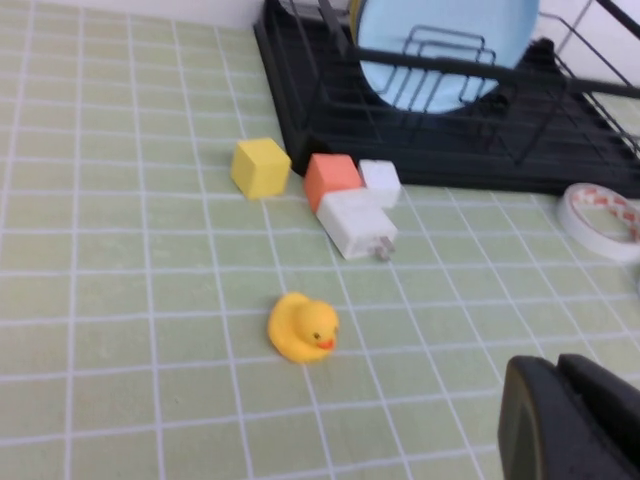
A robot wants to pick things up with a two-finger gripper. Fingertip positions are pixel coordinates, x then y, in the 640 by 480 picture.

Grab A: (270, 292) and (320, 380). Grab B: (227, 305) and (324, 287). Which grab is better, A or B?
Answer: A

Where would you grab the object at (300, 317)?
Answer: [[269, 375], [331, 300]]

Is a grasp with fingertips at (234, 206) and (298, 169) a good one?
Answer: No

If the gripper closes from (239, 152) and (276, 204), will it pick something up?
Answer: Yes

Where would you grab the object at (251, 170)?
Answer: [[214, 170], [296, 193]]

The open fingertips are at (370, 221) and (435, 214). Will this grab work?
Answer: No

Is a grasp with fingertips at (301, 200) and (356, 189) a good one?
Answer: No

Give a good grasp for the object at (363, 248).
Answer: [[317, 245], [405, 243]]

